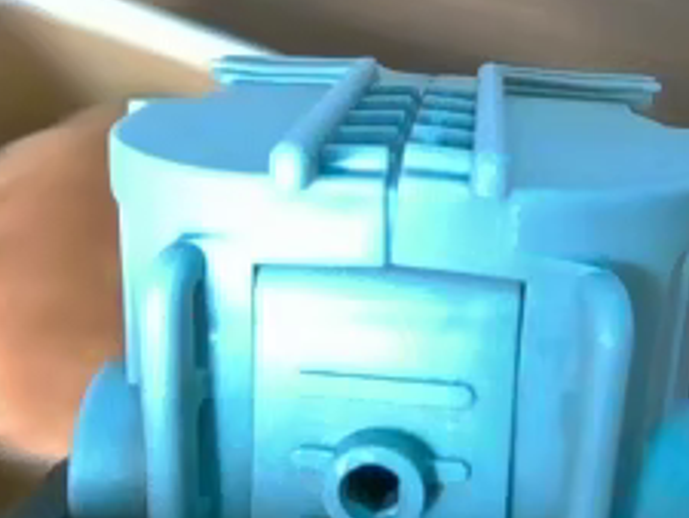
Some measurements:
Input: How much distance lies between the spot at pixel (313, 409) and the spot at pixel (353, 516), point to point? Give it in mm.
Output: 8 millimeters.
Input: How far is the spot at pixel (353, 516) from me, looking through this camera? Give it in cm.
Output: 7.4 centimeters.
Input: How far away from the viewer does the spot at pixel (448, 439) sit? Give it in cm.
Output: 7.3 centimeters.
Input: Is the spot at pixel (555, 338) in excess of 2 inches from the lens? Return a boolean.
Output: True
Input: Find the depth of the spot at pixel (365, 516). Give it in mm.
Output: 75 millimeters.
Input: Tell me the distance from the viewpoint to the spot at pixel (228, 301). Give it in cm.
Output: 7.4 centimeters.
